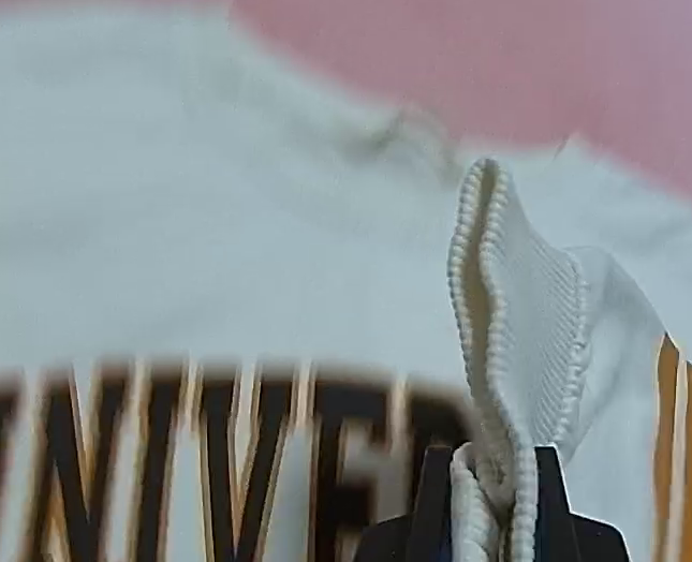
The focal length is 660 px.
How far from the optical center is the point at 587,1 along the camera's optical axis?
35.2 cm

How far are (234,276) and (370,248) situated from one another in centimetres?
4.6

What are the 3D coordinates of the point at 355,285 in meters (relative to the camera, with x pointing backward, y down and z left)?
(-0.202, 0.001, -0.003)

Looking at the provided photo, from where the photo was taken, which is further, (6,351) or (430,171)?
(430,171)

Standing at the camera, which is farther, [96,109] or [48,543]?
[96,109]

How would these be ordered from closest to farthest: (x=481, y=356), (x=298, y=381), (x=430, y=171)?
(x=481, y=356), (x=298, y=381), (x=430, y=171)

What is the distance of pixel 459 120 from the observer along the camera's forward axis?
10.37 inches

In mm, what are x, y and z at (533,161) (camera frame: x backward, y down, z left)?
(-262, -50, -76)

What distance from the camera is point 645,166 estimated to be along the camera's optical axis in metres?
0.290

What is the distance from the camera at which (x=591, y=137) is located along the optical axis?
0.939 feet

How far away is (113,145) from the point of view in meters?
0.196

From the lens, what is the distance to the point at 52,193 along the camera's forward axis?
0.597ft

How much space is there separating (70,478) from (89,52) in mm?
138

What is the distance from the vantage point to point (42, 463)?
14.9 centimetres

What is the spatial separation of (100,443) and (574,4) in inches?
13.27

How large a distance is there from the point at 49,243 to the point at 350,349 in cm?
9.3

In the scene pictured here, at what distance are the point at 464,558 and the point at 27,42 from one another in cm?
20.8

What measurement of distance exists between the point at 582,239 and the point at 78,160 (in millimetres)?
187

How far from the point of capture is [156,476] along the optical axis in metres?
0.157

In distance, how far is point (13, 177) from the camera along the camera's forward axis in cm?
17.9

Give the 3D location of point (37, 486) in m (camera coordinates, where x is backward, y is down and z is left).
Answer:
(-0.146, 0.049, 0.079)

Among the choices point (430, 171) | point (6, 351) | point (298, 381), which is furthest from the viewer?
point (430, 171)

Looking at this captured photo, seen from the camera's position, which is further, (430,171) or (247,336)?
(430,171)
